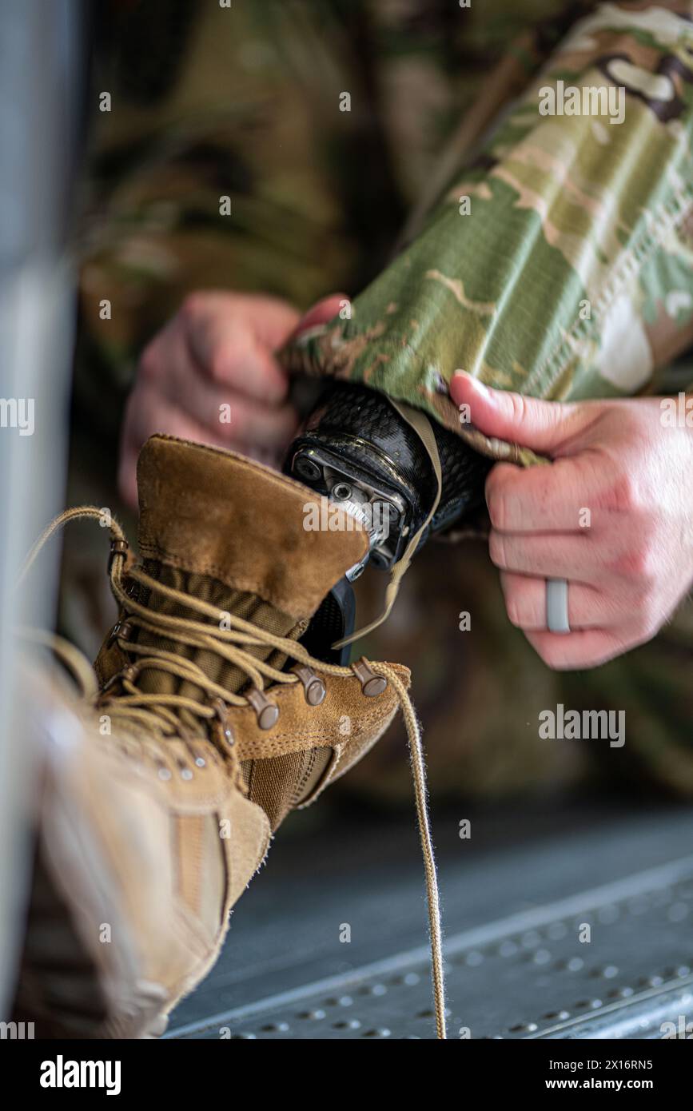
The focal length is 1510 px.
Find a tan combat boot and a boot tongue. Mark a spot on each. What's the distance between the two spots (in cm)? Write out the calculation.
Tan combat boot: at (205, 726), depth ≈ 64.4 cm
Boot tongue: at (231, 549), depth ≈ 64.2 cm
Offset across the image ≈ 7.6 cm
Depth offset = 64.4 − 64.2 = 0.2 cm
Total distance = √(offset across the image² + depth offset²) = √(7.6² + 0.2²) = 7.6 cm
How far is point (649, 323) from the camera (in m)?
0.75
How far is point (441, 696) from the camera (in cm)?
94.9
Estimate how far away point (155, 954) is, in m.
0.57
